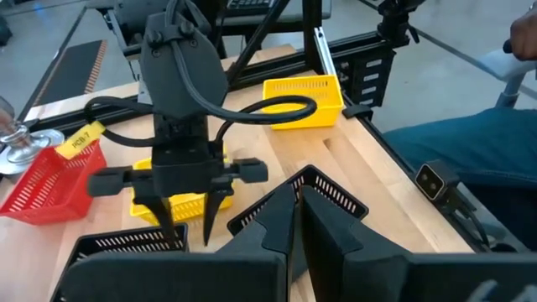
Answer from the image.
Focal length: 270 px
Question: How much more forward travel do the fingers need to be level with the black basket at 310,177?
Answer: 281 millimeters

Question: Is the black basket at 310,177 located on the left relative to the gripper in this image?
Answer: no

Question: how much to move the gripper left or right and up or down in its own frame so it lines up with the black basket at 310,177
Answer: right 50 millimeters, down 120 millimeters

